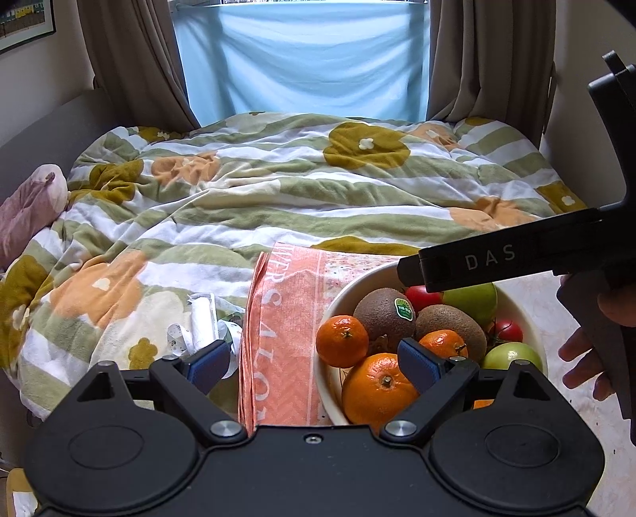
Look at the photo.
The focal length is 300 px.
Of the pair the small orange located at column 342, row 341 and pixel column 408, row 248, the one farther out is pixel column 408, row 248.
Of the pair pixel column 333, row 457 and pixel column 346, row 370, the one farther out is pixel column 346, row 370.
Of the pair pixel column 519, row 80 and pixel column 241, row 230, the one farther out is pixel column 519, row 80.
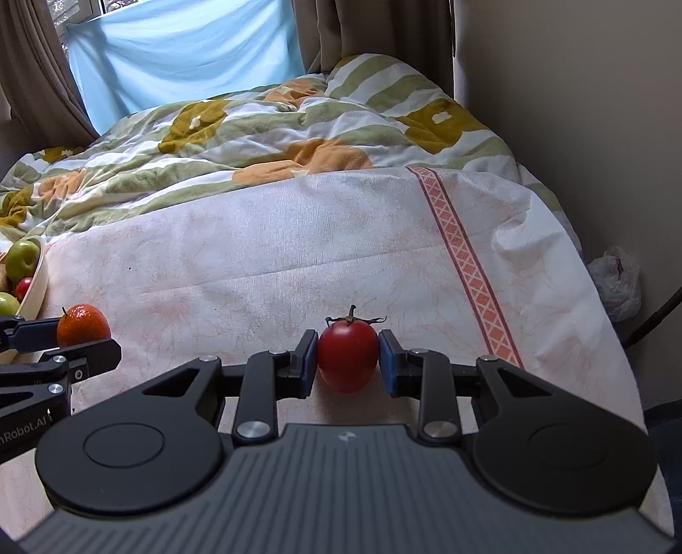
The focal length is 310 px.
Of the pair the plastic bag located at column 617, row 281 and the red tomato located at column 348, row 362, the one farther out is the plastic bag.
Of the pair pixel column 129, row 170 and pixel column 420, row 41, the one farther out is pixel column 420, row 41.
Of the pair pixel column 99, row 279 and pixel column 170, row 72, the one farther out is pixel column 170, row 72.
